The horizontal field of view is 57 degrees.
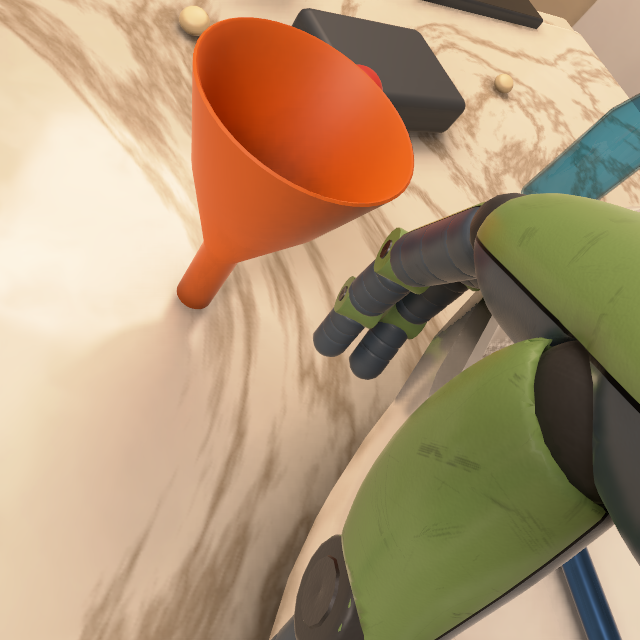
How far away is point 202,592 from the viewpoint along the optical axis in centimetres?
23.0

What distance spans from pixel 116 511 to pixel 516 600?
17.4 cm

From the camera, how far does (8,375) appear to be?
9.22 inches

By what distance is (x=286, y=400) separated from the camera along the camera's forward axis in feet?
0.960

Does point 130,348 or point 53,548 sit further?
point 130,348

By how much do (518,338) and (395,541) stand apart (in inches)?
1.51

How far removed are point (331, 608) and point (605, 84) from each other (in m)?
0.862

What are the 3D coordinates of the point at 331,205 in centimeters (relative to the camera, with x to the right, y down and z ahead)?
(0.4, -3.6, 18.7)

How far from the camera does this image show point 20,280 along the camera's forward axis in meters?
0.256

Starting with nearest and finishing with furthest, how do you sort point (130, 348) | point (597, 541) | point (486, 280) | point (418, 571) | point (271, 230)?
point (418, 571), point (486, 280), point (271, 230), point (130, 348), point (597, 541)

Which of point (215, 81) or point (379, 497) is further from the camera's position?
point (215, 81)

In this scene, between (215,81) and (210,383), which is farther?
(210,383)

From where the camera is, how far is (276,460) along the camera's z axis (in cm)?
27.4

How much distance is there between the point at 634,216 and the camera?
0.308ft

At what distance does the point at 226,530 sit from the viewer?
0.808 ft

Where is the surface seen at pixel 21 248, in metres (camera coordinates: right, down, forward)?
(-0.132, -0.032, 0.264)

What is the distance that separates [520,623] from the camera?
0.255m

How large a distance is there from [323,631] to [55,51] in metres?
0.342

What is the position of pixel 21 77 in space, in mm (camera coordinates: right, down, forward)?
(-156, -127, 311)

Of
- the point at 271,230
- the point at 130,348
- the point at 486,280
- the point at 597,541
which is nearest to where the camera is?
the point at 486,280

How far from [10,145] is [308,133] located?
15.0 centimetres

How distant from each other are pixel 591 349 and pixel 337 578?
2.29 inches

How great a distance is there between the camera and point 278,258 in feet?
1.108
